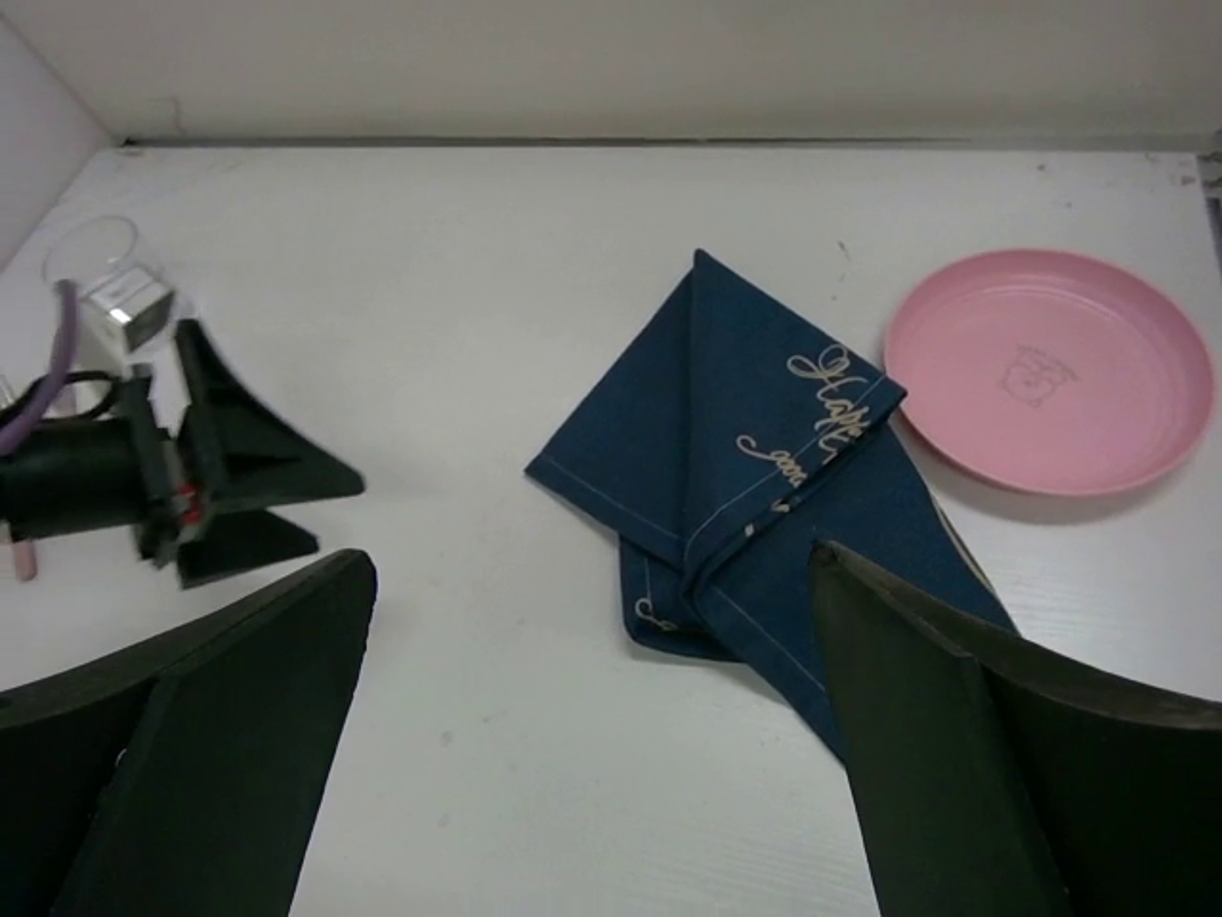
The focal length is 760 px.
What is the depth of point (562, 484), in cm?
52.8
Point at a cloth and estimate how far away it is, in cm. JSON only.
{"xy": [732, 444], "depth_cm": 46.0}
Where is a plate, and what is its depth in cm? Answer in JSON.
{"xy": [1054, 373], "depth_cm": 51.0}
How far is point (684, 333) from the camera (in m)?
0.57
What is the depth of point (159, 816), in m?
0.08
